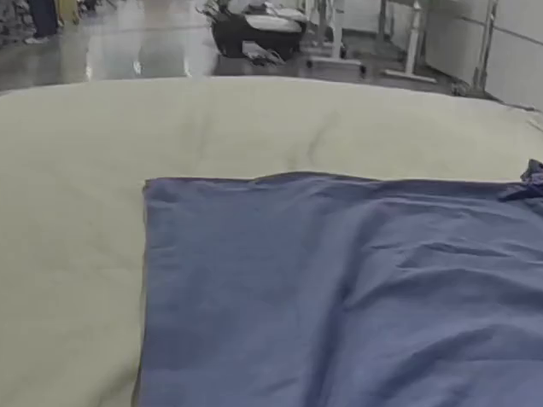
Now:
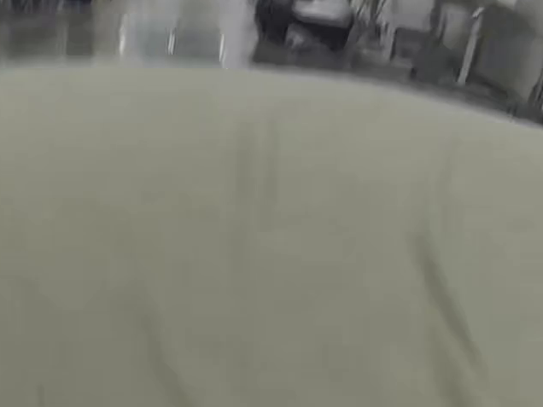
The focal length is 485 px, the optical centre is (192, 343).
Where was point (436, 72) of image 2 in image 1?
[384, 67]
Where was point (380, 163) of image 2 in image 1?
[274, 129]
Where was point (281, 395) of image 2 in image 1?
[198, 217]
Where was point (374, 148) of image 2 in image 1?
[273, 121]
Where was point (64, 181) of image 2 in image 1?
[80, 155]
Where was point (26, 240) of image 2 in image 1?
[66, 180]
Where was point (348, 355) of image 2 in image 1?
[233, 204]
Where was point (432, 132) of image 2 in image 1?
[322, 108]
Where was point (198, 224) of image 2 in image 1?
[159, 166]
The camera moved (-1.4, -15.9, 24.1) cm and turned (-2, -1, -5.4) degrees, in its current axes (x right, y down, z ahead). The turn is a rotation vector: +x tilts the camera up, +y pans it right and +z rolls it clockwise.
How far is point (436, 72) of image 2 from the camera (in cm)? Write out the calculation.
Same point in image 1: (384, 67)
Lens distortion: too large to triangulate
Depth: about 307.0 cm
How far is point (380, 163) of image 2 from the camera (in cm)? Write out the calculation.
Same point in image 1: (274, 129)
Lens distortion: too large to triangulate
Depth: about 42.1 cm
